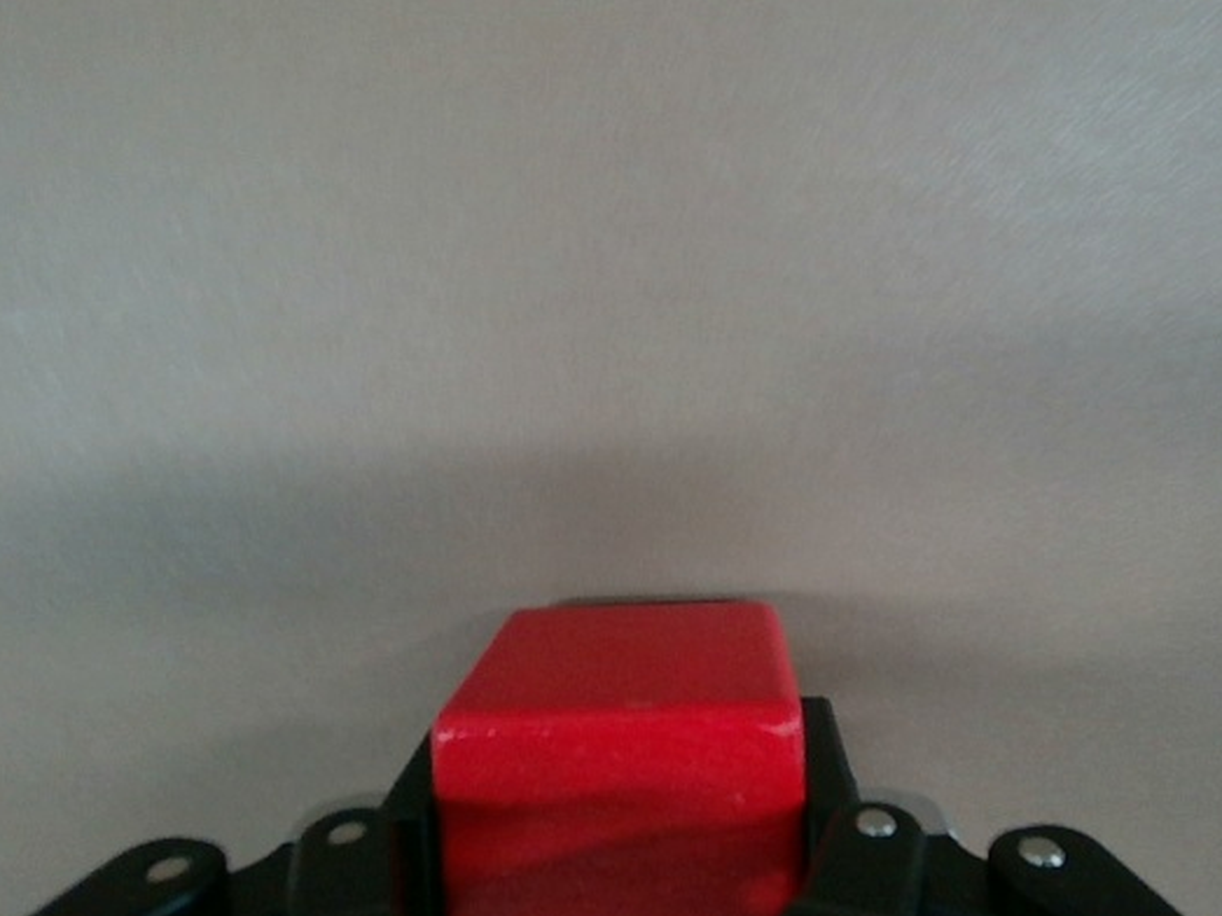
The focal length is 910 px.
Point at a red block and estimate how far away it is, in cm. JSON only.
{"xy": [620, 746], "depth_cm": 12.1}
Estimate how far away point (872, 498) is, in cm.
17.0
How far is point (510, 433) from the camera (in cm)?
17.1
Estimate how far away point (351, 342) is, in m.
0.170
